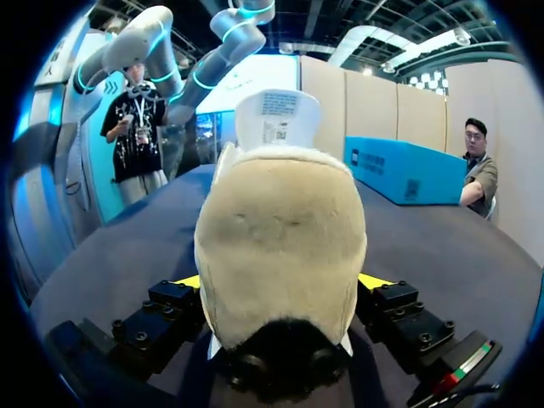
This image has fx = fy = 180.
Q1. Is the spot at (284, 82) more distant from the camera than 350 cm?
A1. No

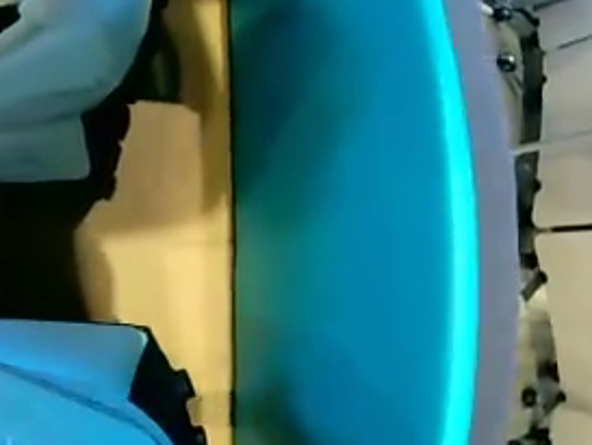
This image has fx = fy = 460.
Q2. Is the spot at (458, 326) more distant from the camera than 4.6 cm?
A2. Yes

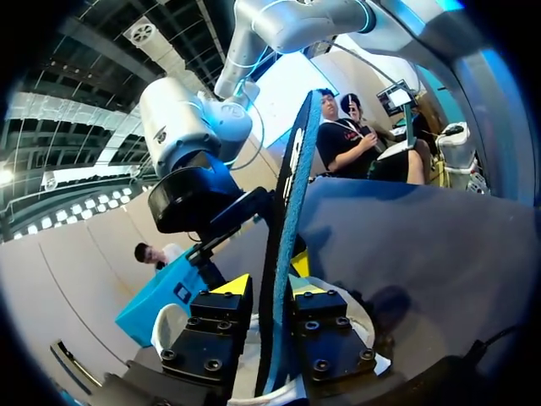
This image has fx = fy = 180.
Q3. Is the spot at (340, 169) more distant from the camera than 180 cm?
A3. No

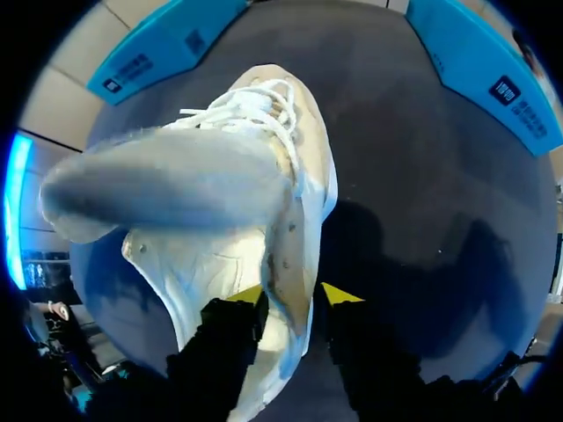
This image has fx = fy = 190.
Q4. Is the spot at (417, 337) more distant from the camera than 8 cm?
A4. Yes

